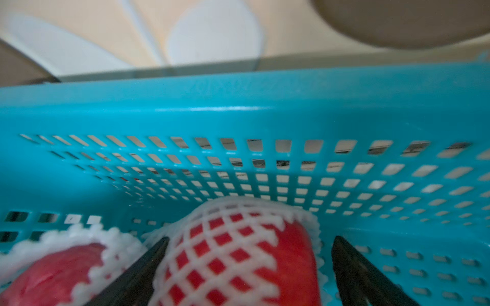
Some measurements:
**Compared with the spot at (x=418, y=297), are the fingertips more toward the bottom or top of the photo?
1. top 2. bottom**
1

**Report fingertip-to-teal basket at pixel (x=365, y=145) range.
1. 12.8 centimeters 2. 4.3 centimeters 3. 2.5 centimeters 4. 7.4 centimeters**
4

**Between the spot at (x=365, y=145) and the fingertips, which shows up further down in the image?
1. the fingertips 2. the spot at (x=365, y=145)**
1

